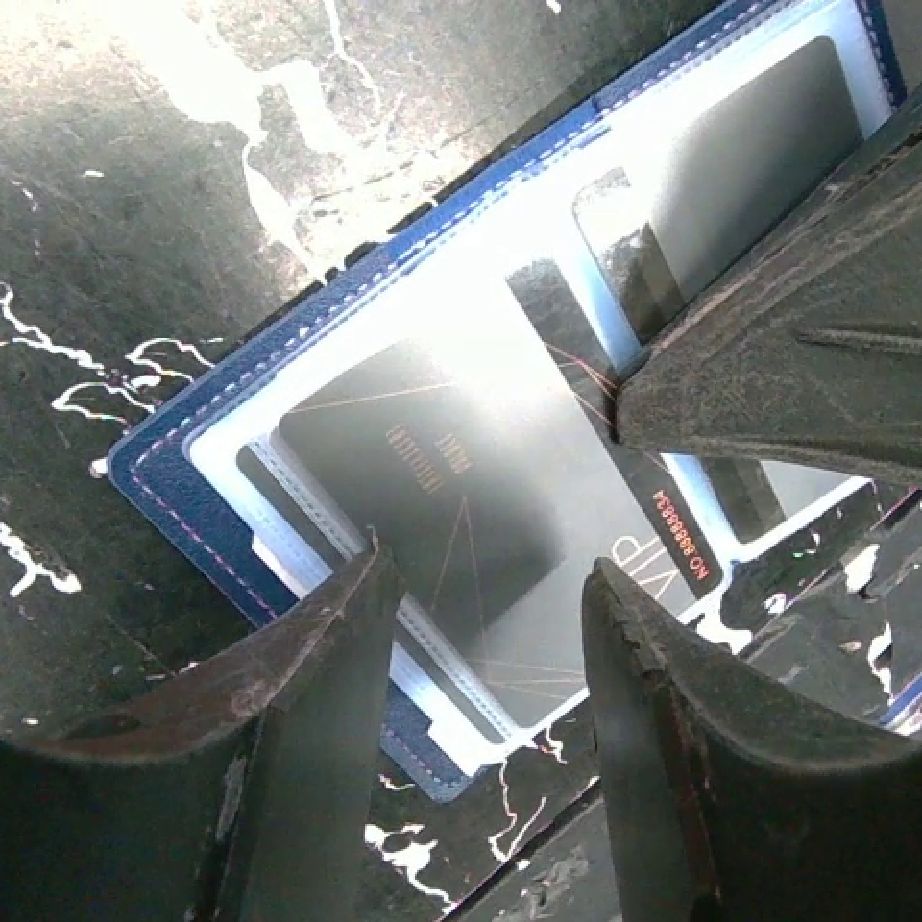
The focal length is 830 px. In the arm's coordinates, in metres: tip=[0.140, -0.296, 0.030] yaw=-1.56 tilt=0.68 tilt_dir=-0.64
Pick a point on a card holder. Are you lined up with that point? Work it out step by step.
Card holder: pixel (404, 417)
Going straight down, the gripper lands at: (464, 551)
Offset right in the picture ≈ -0.011 m
Offset up in the picture ≈ 0.027 m
Picture right, in the arm's axes = (cos(yaw), sin(yaw)) = (cos(-1.56), sin(-1.56)) = (0.011, -1.000)
Picture up, in the arm's axes = (-sin(yaw), cos(yaw)) = (1.000, 0.011)
Move = offset right × picture right + offset up × picture up = -0.011 × (0.011, -1.000) + 0.027 × (1.000, 0.011) = (0.027, 0.011) m
New position = tip + move = (0.140, -0.296) + (0.027, 0.011) = (0.167, -0.285) m
Distance to move = √(0.027² + 0.011²) = 0.029 m
Lined up (within 0.02 m)? 0.029 ≥ 0.02, so no
